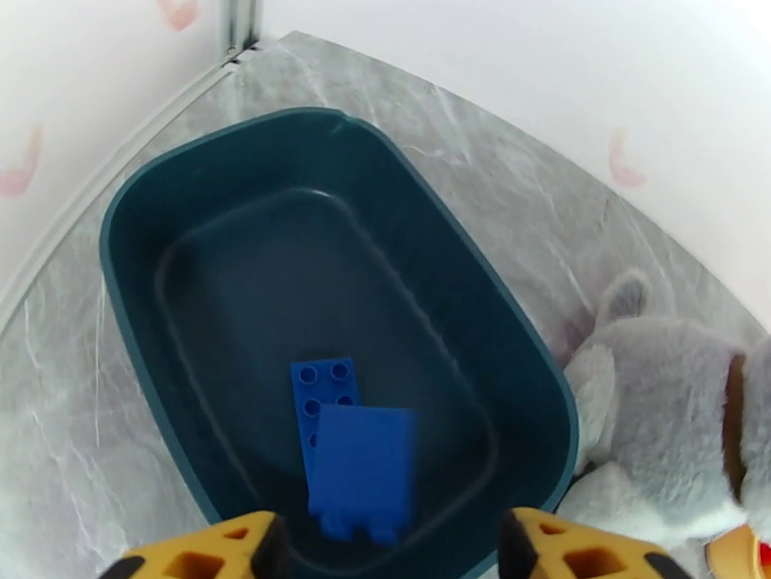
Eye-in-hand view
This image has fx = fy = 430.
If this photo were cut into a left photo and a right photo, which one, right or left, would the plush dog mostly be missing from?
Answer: left
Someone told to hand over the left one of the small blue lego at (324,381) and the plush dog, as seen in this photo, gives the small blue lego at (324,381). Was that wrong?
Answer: no
